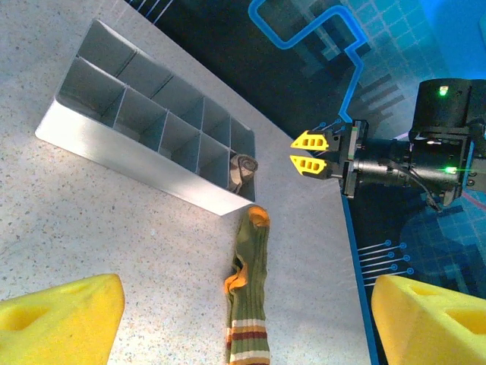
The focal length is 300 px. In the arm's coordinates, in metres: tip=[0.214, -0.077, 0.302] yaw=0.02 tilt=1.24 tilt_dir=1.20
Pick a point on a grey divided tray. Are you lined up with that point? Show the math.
Grey divided tray: at (130, 163)
Spot straight below the gripper: (2, 344)
Gap right in the image ≈ 0.053 m
Gap up in the image ≈ 0.212 m
Image right, in the arm's axes = (cos(yaw), sin(yaw)) = (cos(0.02), sin(0.02)) = (1.000, 0.020)
Image up, in the arm's axes = (-sin(yaw), cos(yaw)) = (-0.020, 1.000)
Move = gap right × image right + gap up × image up = 0.053 × (1.000, 0.020) + 0.212 × (-0.020, 1.000) = (0.049, 0.213) m
New position = tip + move = (0.214, -0.077) + (0.049, 0.213) = (0.263, 0.136) m
Length of the move = √(0.049² + 0.213²) = 0.219 m
Lined up (within 0.02 m)? 0.219 ≥ 0.02, so no
